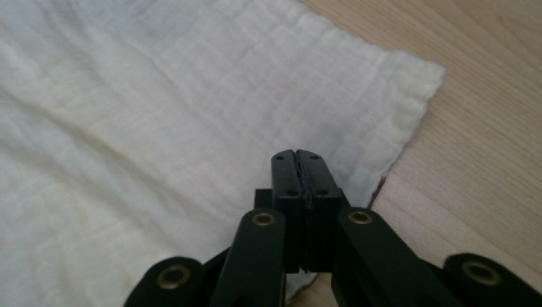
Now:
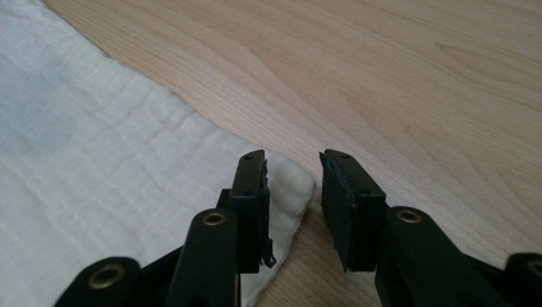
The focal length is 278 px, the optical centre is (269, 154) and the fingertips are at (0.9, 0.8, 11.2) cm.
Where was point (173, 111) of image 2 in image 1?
[290, 7]
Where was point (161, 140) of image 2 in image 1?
[279, 33]
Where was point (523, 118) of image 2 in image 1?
out of view
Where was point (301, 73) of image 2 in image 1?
out of view
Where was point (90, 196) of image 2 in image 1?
[219, 81]
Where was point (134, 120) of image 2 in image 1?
[251, 13]
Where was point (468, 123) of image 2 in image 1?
out of view
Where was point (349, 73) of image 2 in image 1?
out of view
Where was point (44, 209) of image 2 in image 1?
[176, 85]
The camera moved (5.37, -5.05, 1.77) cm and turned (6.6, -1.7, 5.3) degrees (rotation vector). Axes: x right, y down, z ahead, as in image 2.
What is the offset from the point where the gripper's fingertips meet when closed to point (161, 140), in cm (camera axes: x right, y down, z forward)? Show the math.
Match in image 1: (279, 33)
Lens distortion: small
Without the rotation = (279, 33) rotated by (-6.6, 1.7, -5.3) degrees = (277, 69)
Disparity in x = 277 - 161 = 116 px
Pixels from centre = 277 - 269 = 8 px
Depth = (focal length * move right - pixels from centre * move ahead) / disparity = (278 * 5.37 - 8 * 1.77) / 116 = (1492.86 - 14.16) / 116 = 1478.7 / 116 = 12.7 cm
Right of the camera = (x - centre x) * depth / focal length = (161 - 269) * 12.7 / 278 = -4.9 cm
Down from the camera = (y - centre y) * depth / focal length = (140 - 154) * 12.7 / 278 = -0.6 cm
From the fingertips = (right, down, depth) - fingertips = (-4.9, -0.6, 12.7) - (0.9, 0.8, 11.2) = (-5.8, -1.4, 1.5) cm
Is that point where the fingertips would close? no
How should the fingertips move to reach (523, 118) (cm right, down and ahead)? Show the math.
Match in image 1: out of view, so can't triangulate
Estimated depth: about 12.9 cm
Right of the camera = (x - centre x) * depth / focal length = (523 - 269) * 12.9 / 278 = 11.8 cm
Down from the camera = (y - centre y) * depth / focal length = (118 - 154) * 12.9 / 278 = -1.7 cm
From the fingertips = (right, down, depth) - fingertips = (11.8, -1.7, 12.9) - (0.9, 0.8, 11.2) = (10.9, -2.5, 1.7) cm
Is that point where the fingertips would close? no
